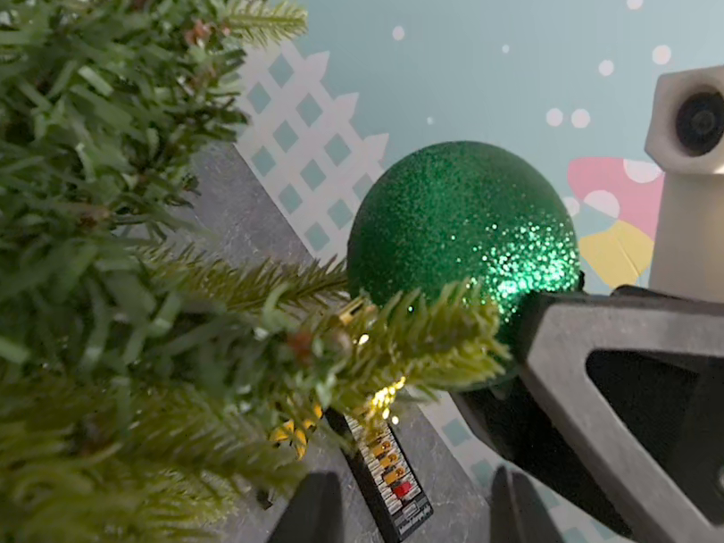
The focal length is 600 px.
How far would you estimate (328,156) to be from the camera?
73.3 centimetres

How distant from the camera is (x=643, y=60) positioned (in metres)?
0.561

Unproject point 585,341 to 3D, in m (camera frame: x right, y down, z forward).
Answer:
(0.045, 0.013, 0.120)

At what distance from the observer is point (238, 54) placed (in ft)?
0.338

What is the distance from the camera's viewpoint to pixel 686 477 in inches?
5.25

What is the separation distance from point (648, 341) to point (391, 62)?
0.598 meters

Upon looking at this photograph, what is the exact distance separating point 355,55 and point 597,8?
269 millimetres

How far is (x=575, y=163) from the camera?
61.3cm

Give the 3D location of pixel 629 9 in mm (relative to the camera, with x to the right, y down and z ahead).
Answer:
(261, -240, 555)

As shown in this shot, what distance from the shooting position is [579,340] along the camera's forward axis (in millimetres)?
119

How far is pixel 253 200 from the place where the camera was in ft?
2.455

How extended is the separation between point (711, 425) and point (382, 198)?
8.7 cm

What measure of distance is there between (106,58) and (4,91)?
0.014 m

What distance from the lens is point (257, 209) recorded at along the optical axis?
0.748 m

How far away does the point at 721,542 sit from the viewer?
0.407 feet

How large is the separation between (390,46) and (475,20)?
101mm

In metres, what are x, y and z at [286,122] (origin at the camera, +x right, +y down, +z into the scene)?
(-0.093, -0.177, 0.745)

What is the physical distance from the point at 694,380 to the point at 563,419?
1.55 inches
